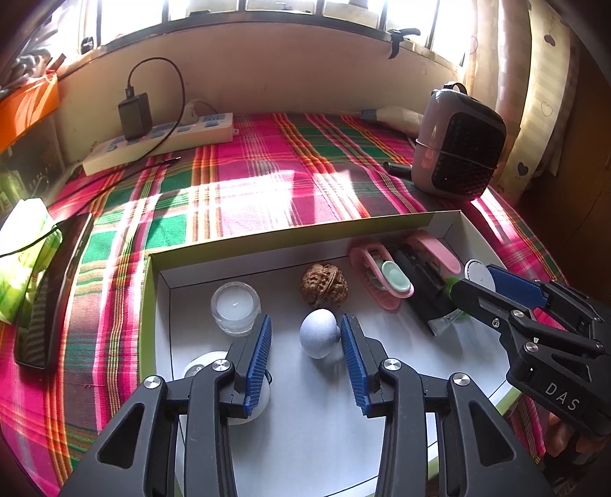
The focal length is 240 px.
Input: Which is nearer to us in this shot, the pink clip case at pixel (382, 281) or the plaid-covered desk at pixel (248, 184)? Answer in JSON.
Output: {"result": "pink clip case"}
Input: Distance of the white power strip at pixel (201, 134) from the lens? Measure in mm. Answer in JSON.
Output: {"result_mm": 264}
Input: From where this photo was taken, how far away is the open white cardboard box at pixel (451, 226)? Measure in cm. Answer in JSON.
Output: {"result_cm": 18}
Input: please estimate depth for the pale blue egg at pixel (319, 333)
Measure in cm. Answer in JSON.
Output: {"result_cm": 11}
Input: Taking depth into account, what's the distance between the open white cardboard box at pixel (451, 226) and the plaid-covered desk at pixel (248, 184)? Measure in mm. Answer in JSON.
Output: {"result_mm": 197}
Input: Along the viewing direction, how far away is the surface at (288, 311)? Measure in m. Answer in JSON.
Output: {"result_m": 0.14}
